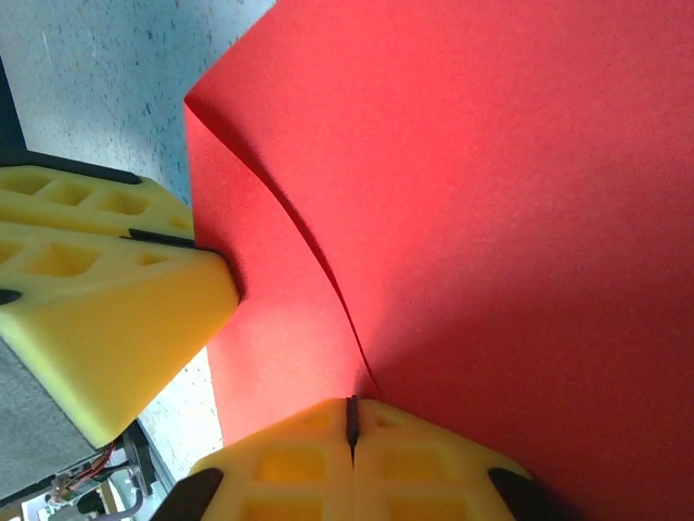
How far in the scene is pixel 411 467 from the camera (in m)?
0.069

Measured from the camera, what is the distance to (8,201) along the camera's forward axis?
8.8cm

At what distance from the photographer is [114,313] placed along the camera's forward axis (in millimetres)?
74

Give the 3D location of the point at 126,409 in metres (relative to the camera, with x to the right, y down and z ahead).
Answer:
(-0.042, 0.028, 0.080)

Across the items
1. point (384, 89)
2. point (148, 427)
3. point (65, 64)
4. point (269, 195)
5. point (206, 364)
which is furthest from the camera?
point (148, 427)

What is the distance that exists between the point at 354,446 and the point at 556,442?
1.21 inches

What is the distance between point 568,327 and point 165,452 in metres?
0.335

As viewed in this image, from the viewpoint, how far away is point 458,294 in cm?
6.6

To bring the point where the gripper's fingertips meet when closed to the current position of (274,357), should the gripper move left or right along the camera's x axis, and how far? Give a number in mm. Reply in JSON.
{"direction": "left", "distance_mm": 19}

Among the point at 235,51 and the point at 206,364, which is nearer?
the point at 235,51

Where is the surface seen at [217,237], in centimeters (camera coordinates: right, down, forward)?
(-2.9, -0.6, 9.4)

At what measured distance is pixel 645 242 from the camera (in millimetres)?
47

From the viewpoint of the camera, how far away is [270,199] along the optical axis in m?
0.089

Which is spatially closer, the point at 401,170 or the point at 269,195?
the point at 401,170

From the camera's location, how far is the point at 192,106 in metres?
0.093

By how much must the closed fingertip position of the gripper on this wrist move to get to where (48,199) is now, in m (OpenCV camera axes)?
(-0.068, -0.049, 0.000)

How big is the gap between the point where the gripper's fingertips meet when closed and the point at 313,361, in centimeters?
1.6

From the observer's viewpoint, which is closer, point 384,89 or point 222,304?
point 384,89

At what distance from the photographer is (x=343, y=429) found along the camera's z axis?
7.5cm

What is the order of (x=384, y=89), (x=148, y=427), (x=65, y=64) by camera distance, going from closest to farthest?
(x=384, y=89) < (x=65, y=64) < (x=148, y=427)

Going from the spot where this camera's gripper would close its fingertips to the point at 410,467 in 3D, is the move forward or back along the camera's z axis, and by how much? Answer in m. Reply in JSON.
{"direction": "back", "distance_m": 0.024}

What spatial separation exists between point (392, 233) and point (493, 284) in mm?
19

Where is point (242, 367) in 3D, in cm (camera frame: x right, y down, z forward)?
(-2.9, 2.8, 11.4)

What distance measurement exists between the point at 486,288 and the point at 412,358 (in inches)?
0.84

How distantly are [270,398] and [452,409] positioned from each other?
55 mm

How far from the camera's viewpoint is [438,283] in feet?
0.225

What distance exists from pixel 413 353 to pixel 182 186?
0.109 m
